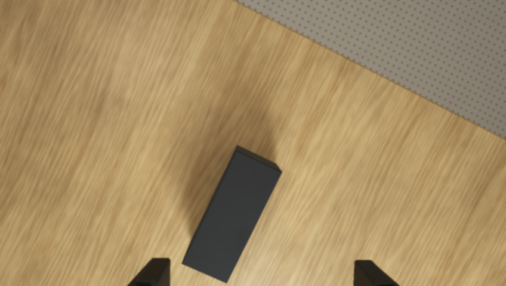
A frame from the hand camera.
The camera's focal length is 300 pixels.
Of the block at (x=231, y=214) and the surface at (x=489, y=150), the one with less distance to the fingertips is the block at (x=231, y=214).
The fingertips would draw level with the surface at (x=17, y=111) after a forward move of 13.7 cm.
The side of the gripper that the surface at (x=17, y=111) is on is the left.
